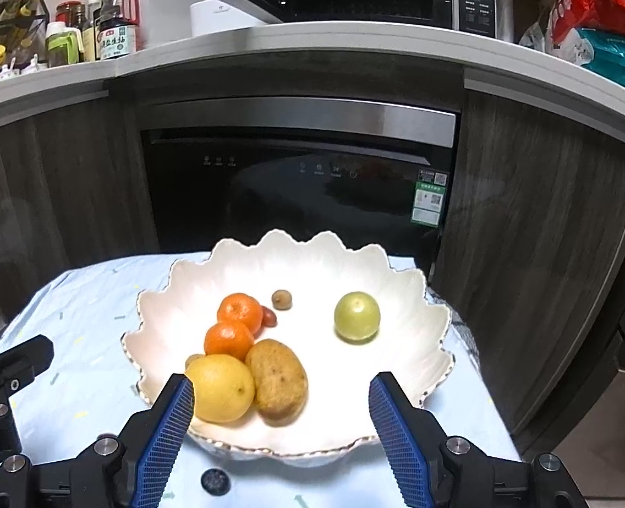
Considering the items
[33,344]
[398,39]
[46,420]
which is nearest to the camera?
[33,344]

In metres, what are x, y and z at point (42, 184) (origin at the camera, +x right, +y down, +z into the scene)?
(-0.473, -0.140, 0.453)

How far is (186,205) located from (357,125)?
383mm

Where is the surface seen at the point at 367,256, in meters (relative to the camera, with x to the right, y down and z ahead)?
(0.063, 0.002, 0.383)

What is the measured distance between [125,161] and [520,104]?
2.428 feet

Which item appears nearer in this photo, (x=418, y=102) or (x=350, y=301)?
(x=350, y=301)

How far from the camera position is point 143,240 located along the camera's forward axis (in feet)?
2.424

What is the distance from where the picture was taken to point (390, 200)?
508 millimetres

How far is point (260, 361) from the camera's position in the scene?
0.860ft

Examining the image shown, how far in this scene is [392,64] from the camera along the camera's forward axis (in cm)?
41.3

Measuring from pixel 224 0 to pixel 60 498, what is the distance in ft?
1.752

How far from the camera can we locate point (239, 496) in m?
0.194

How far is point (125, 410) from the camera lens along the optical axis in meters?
0.245

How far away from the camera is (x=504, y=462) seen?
6.7cm

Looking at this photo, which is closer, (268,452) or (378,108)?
(268,452)

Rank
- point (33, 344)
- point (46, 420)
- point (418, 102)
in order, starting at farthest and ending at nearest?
point (418, 102), point (46, 420), point (33, 344)

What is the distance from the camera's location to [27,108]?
0.383 meters

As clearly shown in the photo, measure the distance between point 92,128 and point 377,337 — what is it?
633 mm

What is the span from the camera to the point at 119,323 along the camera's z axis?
0.346m

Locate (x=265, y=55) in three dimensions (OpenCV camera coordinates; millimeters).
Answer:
(-65, -312, 462)

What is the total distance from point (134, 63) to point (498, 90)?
61.2 cm

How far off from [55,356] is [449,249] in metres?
0.564

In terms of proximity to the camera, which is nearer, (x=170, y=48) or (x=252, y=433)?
(x=252, y=433)
